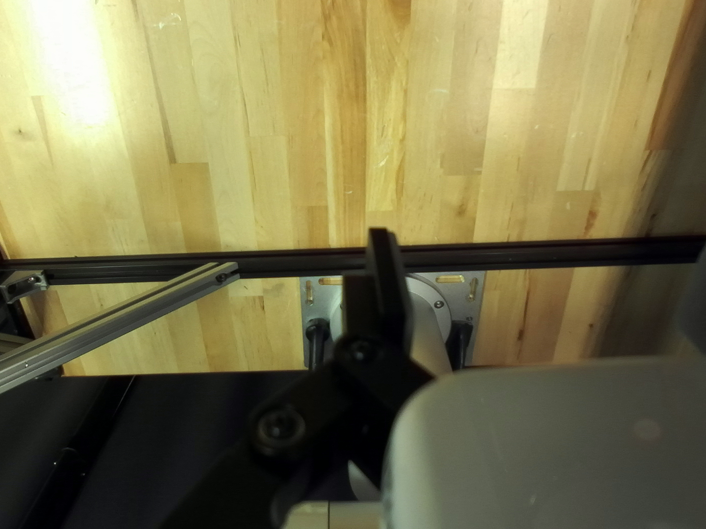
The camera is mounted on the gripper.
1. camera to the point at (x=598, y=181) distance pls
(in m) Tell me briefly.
About 0.489 meters.
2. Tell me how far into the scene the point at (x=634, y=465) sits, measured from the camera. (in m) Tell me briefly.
Somewhere near 0.065 meters.
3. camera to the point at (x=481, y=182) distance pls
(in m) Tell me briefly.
Maybe 0.484 meters.
